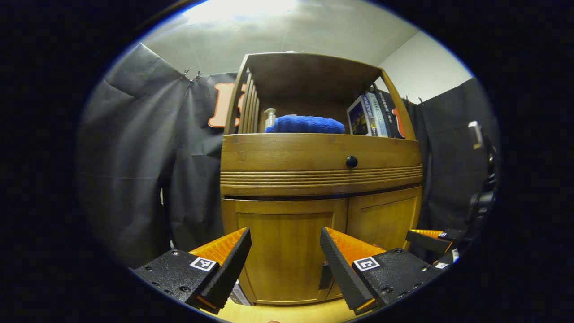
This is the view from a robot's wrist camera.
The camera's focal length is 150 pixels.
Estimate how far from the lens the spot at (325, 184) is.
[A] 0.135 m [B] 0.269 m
B
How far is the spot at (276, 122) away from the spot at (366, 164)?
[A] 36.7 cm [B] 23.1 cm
B
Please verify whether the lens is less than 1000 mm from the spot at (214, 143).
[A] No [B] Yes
B
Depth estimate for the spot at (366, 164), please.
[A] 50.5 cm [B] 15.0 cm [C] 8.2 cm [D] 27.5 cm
D
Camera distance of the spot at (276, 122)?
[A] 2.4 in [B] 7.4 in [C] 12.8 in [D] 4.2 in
C
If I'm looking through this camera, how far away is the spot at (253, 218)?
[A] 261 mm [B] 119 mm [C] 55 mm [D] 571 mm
A
